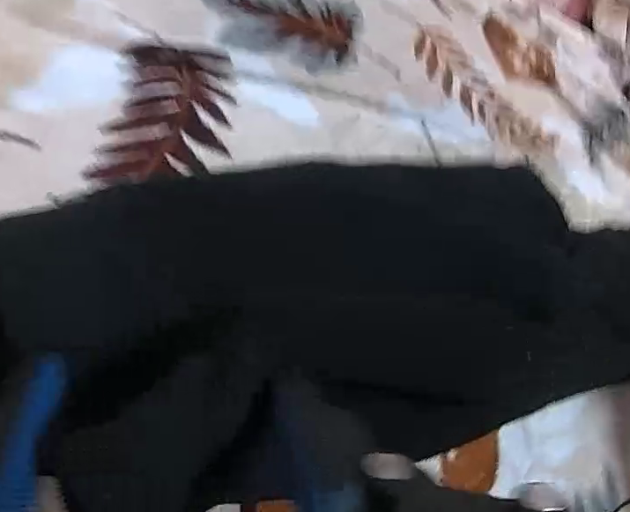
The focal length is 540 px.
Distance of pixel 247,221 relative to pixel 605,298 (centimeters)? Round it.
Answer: Approx. 23 centimeters
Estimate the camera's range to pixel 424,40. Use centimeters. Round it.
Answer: Approx. 44 centimeters
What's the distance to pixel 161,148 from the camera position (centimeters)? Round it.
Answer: Approx. 23 centimeters
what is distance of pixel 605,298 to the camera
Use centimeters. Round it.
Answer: Approx. 30 centimeters
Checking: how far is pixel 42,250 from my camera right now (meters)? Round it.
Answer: Approx. 0.14 meters
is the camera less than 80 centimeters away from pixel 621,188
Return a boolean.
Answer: True
